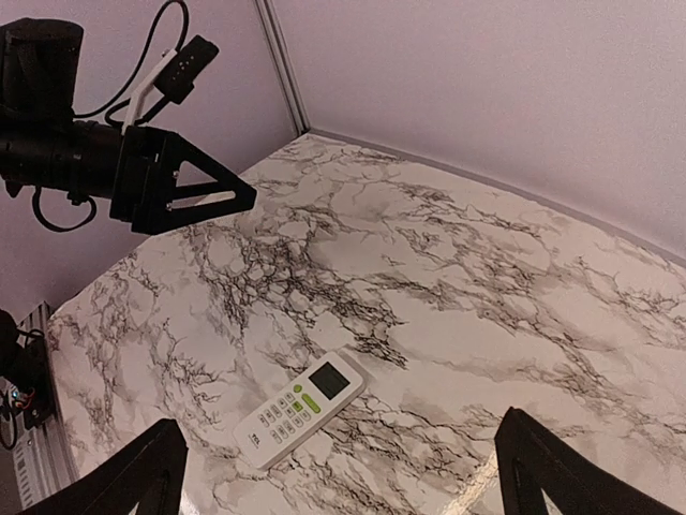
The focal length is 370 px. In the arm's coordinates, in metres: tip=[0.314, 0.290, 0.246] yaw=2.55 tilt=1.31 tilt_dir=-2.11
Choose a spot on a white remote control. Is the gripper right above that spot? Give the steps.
White remote control: pixel (325, 388)
Spot straight below the gripper: below the image
Offset right in the image ≈ -0.063 m
Offset up in the image ≈ 0.136 m
Image right, in the arm's axes = (cos(yaw), sin(yaw)) = (cos(2.55), sin(2.55)) = (-0.830, 0.558)
Image up, in the arm's axes = (-sin(yaw), cos(yaw)) = (-0.558, -0.830)
Move = offset right × image right + offset up × image up = -0.063 × (-0.830, 0.558) + 0.136 × (-0.558, -0.830) = (-0.024, -0.148) m
New position = tip + move = (0.314, 0.290) + (-0.024, -0.148) = (0.290, 0.142) m
Length of the move = √((-0.024)² + (-0.148)²) = 0.150 m
Lined up (within 0.02 m)? 0.150 ≥ 0.02, so no
